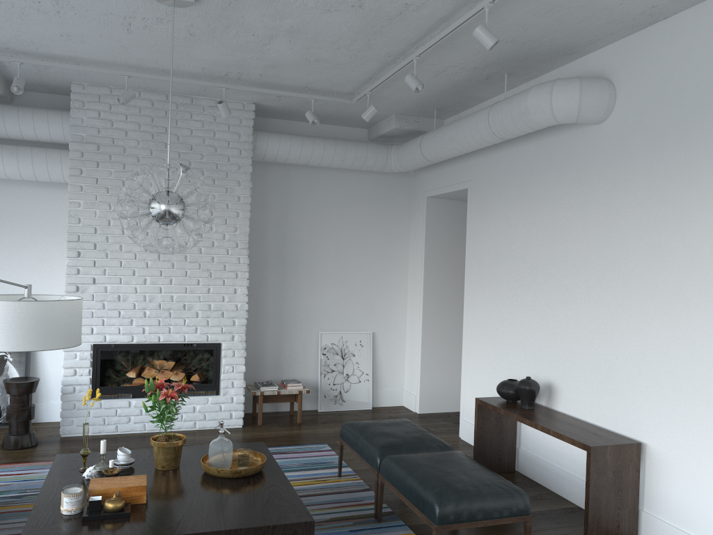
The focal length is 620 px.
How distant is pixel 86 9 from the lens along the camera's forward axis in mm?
3944

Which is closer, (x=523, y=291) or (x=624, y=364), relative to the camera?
(x=624, y=364)

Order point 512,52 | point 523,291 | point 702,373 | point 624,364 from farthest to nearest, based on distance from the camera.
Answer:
point 523,291 → point 512,52 → point 624,364 → point 702,373

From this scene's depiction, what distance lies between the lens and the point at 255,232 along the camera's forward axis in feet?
22.1

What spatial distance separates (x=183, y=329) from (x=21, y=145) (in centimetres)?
222

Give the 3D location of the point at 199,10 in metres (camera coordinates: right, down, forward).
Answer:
(-0.99, -1.62, 3.89)

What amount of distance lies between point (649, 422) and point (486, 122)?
2.50m

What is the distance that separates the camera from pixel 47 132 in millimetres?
5636

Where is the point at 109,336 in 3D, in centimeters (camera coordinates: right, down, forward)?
(-228, 64, 571)

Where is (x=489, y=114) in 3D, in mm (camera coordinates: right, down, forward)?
(1046, -1205, 4870)

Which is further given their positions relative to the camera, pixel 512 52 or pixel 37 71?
pixel 37 71

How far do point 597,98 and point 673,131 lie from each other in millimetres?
614

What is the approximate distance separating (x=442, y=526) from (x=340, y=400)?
12.6 feet

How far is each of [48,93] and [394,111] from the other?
3411mm

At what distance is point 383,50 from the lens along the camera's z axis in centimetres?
451

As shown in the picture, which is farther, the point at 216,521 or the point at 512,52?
the point at 512,52

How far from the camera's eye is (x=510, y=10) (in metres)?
3.73

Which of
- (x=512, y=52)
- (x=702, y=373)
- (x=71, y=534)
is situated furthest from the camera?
(x=512, y=52)

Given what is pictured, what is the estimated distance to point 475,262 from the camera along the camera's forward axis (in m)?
5.87

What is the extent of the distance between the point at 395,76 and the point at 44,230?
3707 millimetres

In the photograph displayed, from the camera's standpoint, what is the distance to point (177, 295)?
591 centimetres

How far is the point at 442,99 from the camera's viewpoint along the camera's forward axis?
5.76 m

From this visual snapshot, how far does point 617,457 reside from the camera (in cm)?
374
